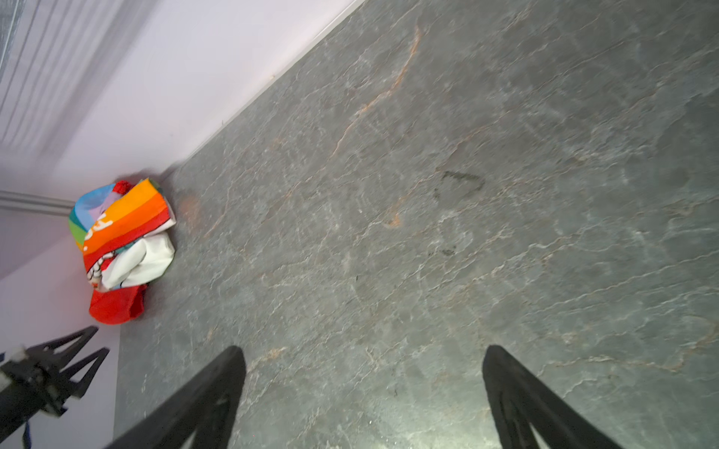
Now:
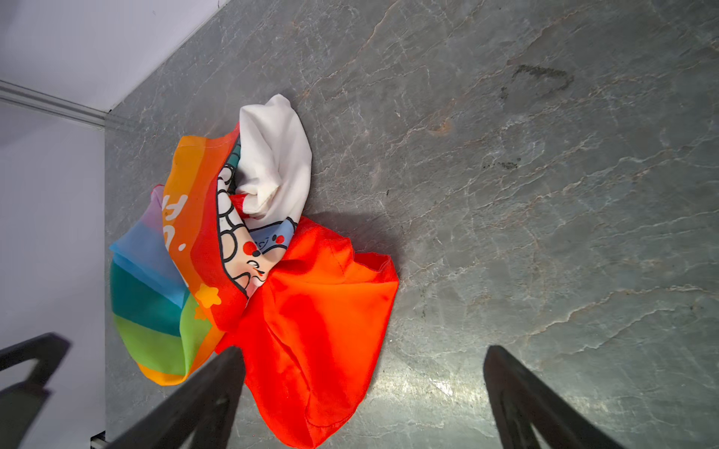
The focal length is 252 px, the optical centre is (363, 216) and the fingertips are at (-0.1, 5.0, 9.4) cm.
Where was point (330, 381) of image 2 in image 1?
out of view
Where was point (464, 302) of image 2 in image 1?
[428, 379]
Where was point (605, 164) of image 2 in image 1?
[519, 250]
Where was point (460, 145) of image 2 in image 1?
[409, 236]
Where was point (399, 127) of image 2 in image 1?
[362, 221]
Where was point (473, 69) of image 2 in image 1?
[412, 175]
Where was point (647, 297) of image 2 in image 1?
[573, 368]
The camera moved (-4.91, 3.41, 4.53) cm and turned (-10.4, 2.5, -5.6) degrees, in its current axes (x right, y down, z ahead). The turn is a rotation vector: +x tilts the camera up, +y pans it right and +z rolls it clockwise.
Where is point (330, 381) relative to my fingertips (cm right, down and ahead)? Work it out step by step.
Same point in image 1: out of view, so can't triangulate
Estimated depth ~ 24.6 cm
Right of the camera ~ -3.2 cm
Down from the camera ~ 15.1 cm
Offset = (right, down, depth) - fingertips = (-3.2, 15.1, 24.6) - (-0.1, 5.0, 9.4) = (-3.1, 10.1, 15.2) cm
Would closing now pinch that exact spot? no
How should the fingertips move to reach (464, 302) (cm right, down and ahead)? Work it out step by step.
Same point in image 1: (428, 379)
Lens distortion: small
Without the rotation = (428, 379) rotated by (10.4, -2.5, 5.6) degrees = (399, 324)
Shift in x = 399 - 464 = -65 px
Pixels from centre = 399 - 363 = 36 px
Depth = (focal length * move right - pixels from centre * move ahead) / shift = (252 * (-4.91) - 36 * 4.53) / (-65) = (-1237.32 - 163.08) / (-65) = -1400.4 / (-65) = 21.5 cm
Right of the camera ~ 8.6 cm
Down from the camera ~ 6.9 cm
Offset = (right, down, depth) - fingertips = (8.6, 6.9, 21.5) - (-0.1, 5.0, 9.4) = (8.7, 1.9, 12.1) cm
Would closing now pinch that exact spot? no
